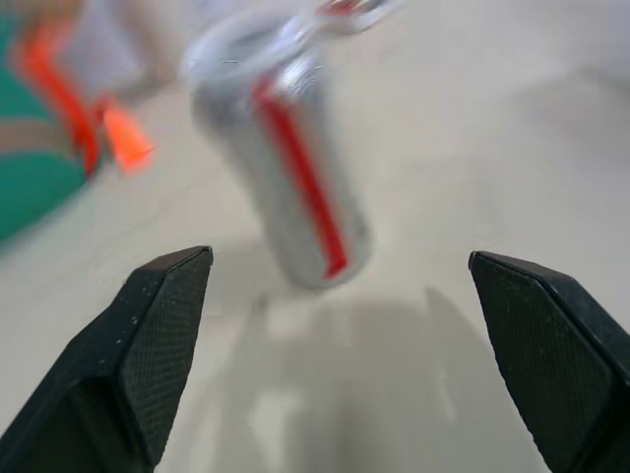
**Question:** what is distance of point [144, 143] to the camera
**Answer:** approx. 0.335 meters

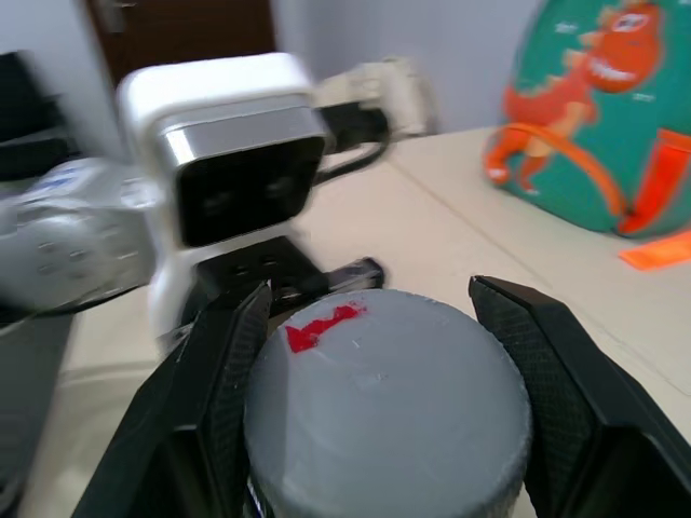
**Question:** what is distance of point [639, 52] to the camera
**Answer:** approx. 0.345 meters

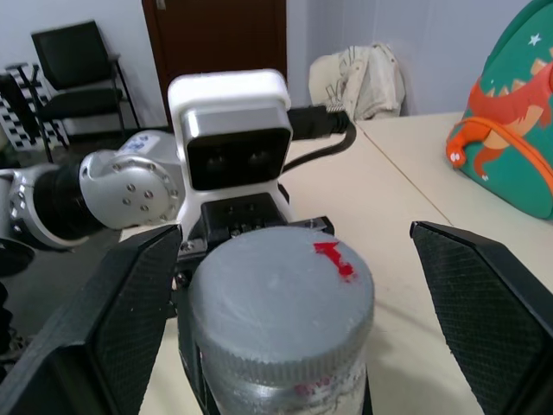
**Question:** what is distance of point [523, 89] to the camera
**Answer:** approx. 0.379 meters

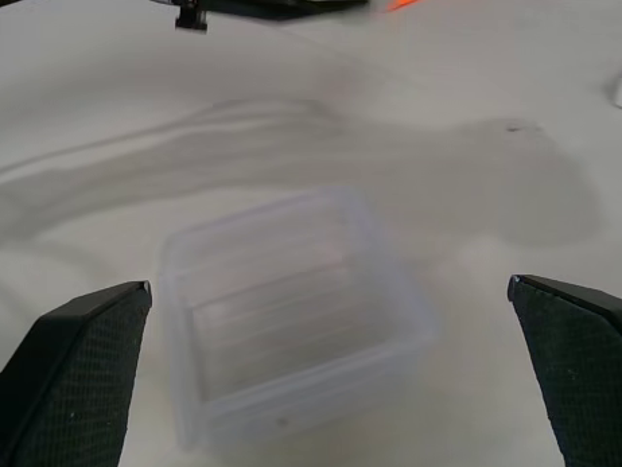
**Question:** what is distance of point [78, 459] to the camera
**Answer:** approx. 0.067 meters

